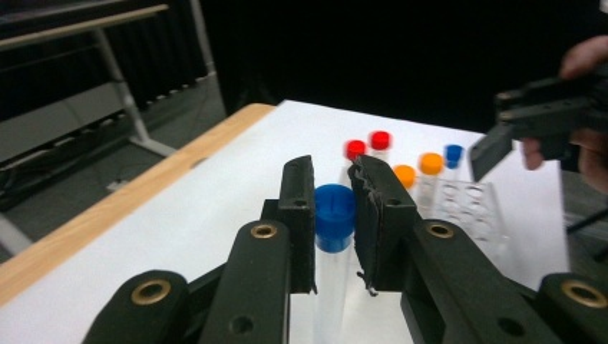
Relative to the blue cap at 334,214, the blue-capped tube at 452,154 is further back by 205 millimeters.
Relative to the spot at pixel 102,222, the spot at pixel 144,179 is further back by 79 millimeters.
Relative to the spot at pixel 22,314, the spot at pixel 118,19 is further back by 738 millimeters.
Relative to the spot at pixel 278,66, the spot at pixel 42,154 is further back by 473 millimeters.
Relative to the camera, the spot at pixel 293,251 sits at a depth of 80 millimeters.
